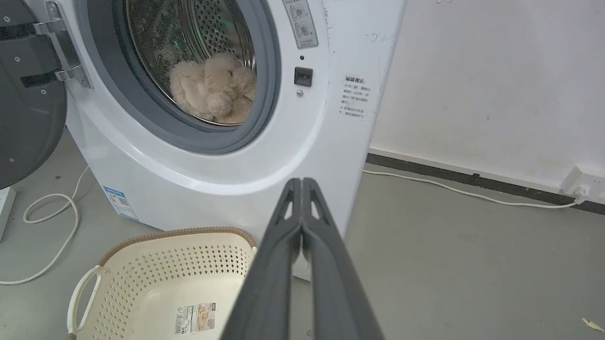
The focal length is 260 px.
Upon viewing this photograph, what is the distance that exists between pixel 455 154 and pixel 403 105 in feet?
0.805

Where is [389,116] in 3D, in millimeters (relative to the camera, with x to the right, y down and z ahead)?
(281, -178, 844)

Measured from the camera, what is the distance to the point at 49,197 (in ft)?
2.489

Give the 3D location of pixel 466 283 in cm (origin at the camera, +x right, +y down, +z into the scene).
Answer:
(40.1, 27.9, 62.6)

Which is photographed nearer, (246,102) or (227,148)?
(227,148)

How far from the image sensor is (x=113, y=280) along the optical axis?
18.63 inches

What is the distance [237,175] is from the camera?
461mm

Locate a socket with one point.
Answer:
(587,181)

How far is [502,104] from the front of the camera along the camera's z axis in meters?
0.722

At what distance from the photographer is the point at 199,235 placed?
52.2cm

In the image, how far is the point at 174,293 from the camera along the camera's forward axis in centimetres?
55.6

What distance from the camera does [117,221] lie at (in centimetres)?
70.4

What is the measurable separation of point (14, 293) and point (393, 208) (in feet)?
3.281

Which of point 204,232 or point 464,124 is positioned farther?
point 464,124

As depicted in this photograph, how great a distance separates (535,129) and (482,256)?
0.402m

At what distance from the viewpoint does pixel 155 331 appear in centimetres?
49.4

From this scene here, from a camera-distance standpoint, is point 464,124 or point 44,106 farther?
point 464,124

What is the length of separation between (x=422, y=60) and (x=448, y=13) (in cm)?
12.3
